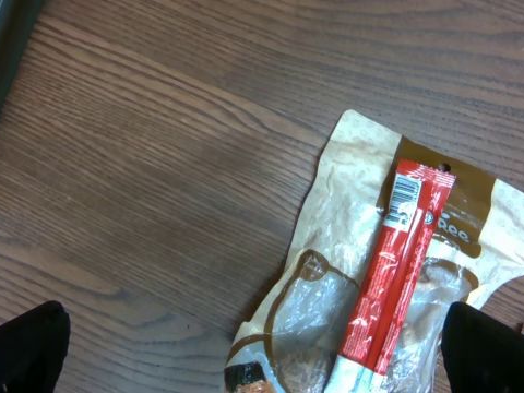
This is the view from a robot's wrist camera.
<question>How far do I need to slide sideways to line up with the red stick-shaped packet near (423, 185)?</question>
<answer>103 millimetres to the right</answer>
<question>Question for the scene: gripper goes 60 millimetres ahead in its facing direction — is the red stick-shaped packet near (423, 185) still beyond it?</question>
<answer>yes</answer>
